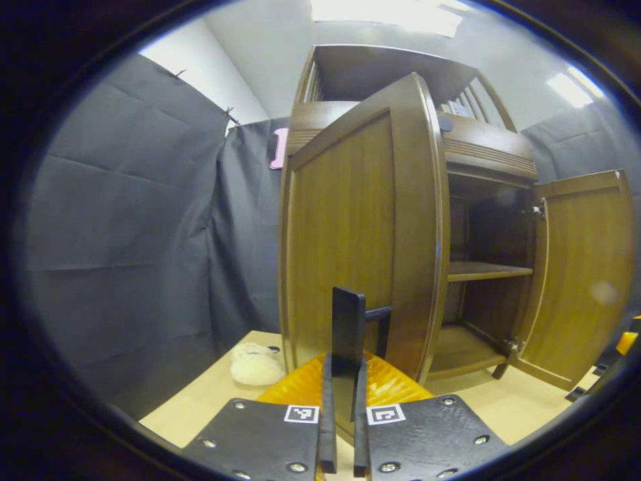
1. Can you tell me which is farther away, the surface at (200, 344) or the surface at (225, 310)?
the surface at (225, 310)
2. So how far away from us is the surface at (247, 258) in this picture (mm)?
about 1233 millimetres
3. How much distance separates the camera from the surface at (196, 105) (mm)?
about 919 millimetres
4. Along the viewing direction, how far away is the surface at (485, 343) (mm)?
about 461 millimetres
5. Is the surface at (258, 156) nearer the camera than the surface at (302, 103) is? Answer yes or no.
no
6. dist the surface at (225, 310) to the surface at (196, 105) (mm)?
about 1513 millimetres
